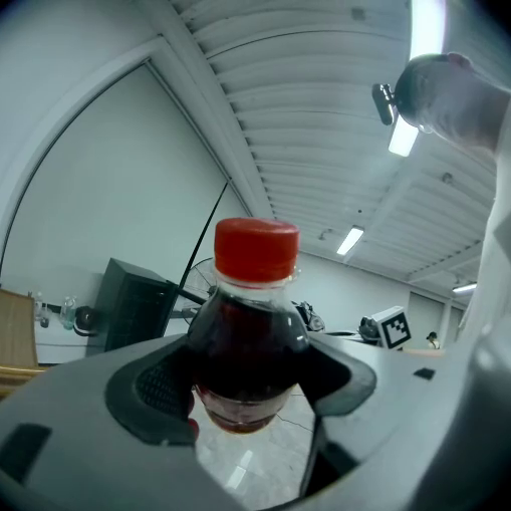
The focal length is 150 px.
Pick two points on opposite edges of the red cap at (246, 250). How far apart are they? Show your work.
Physical size ≈ 4.2 cm
Endpoints: (214, 250), (297, 250)
Apparent size = 297 − 214 = 83 px
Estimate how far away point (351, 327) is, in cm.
299.8
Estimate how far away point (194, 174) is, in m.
1.608
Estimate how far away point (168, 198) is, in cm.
142.3
